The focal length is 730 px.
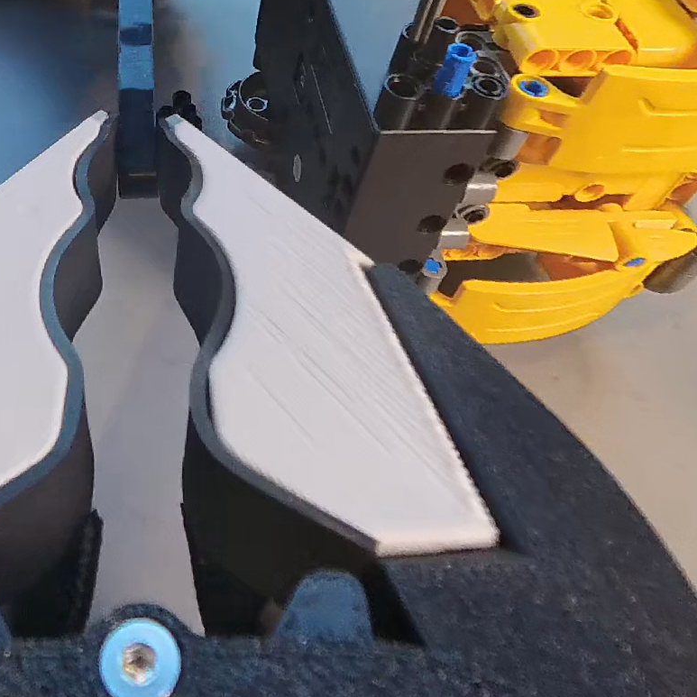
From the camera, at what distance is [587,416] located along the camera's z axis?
0.229 meters

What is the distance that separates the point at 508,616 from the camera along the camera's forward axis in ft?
0.228

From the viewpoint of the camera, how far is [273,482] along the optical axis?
7.3cm

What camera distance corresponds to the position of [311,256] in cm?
9.9

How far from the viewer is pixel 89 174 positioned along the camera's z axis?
0.346 ft
